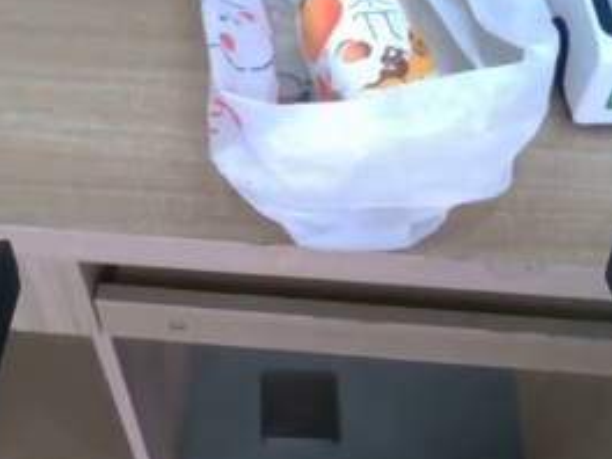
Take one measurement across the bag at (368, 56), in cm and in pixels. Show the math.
Actual span ≈ 17.3 cm
Endpoints: (209, 56), (555, 56)
Span in the image = 555 − 209 = 346 px
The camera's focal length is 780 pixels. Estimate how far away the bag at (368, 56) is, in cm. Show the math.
Depth = focal length × actual span / span in the image = 780 × 17.3 / 346 = 39.0 cm
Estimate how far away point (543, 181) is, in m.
0.450
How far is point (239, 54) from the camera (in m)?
0.406
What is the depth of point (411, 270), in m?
0.427
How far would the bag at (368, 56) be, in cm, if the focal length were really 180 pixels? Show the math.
Depth = focal length × actual span / span in the image = 180 × 17.3 / 346 = 9.0 cm
